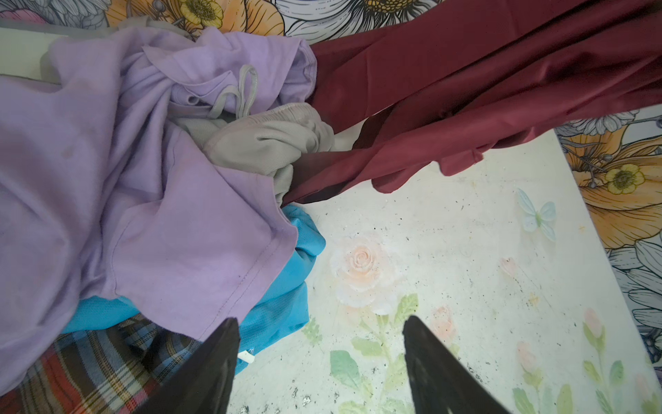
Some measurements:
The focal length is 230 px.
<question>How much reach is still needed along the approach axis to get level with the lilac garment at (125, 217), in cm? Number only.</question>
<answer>9.1</answer>
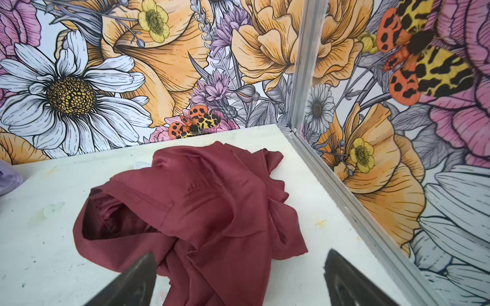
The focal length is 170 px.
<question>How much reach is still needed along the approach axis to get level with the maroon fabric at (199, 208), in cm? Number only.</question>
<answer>8.8</answer>
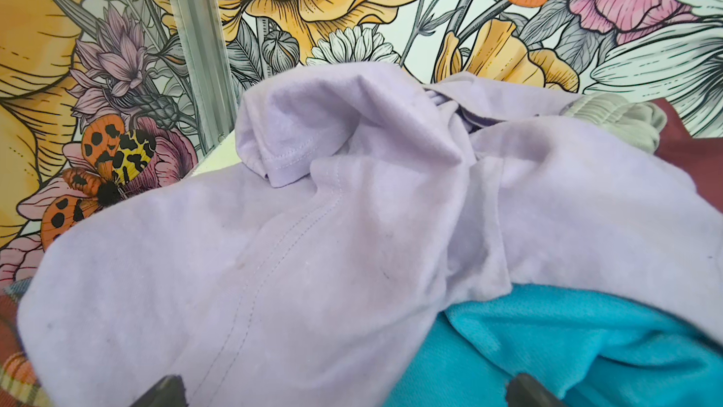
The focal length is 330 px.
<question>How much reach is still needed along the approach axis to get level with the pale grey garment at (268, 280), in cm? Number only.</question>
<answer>4.9</answer>
